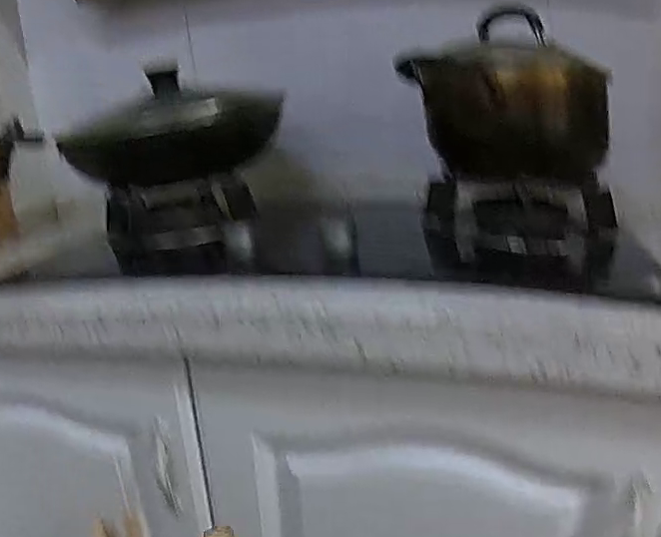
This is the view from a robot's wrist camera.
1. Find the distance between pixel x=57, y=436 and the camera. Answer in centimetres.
~61.9cm
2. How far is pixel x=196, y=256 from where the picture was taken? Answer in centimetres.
~68.2cm
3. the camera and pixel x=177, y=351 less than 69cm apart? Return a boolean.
true
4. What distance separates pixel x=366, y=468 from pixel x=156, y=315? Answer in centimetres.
~22.9cm
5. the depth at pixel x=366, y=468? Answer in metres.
~0.527m
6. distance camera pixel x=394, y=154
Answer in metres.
~1.019m
